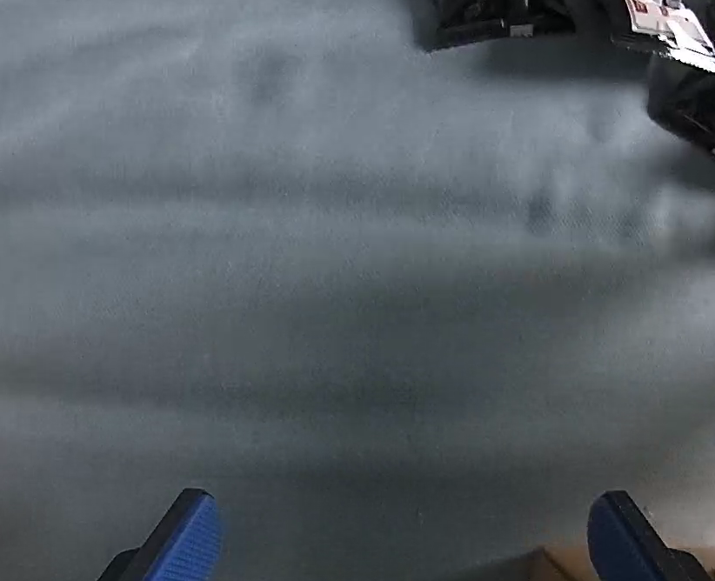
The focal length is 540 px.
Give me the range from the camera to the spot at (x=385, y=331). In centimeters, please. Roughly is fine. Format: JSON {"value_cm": 18}
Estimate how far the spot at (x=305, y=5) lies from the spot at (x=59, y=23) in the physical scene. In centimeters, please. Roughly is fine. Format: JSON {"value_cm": 11}
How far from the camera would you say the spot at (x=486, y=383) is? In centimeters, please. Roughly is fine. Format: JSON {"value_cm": 18}
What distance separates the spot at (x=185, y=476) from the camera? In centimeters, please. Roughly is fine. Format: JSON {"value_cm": 17}
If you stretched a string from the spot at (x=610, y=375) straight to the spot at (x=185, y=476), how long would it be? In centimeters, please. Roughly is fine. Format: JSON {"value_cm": 16}
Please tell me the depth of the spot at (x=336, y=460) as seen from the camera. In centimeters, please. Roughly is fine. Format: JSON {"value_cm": 18}
